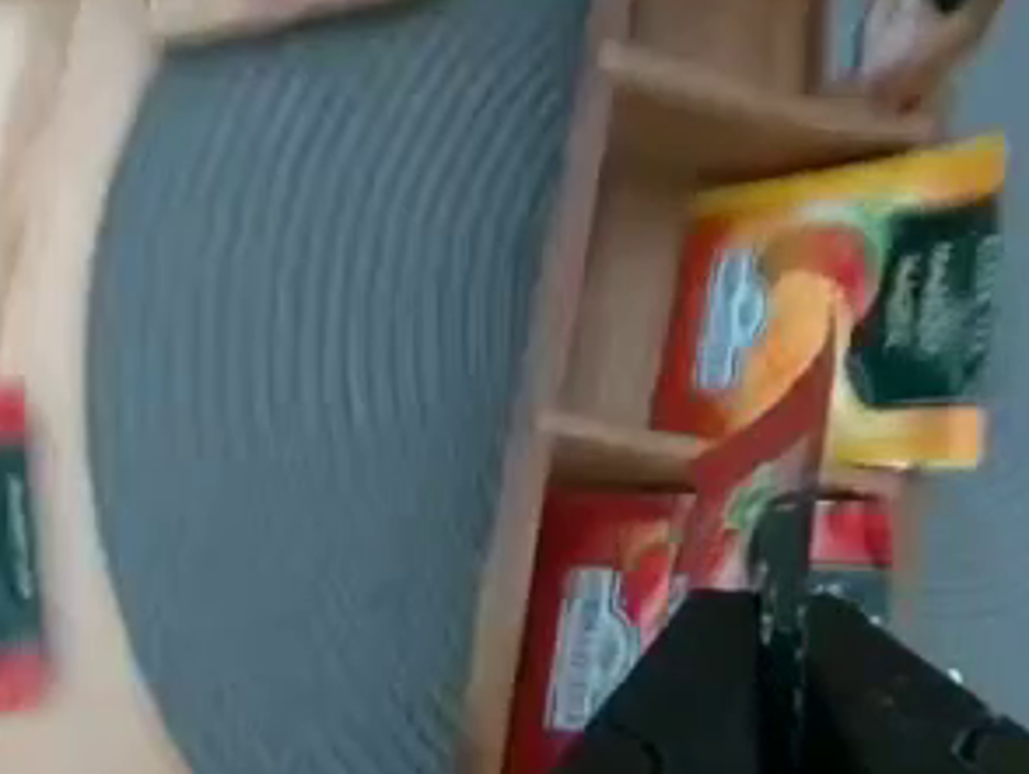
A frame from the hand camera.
Depth to the dark green label at column 925, row 330, please. [inches] Round it. Say it as you would aloud. -> nine inches
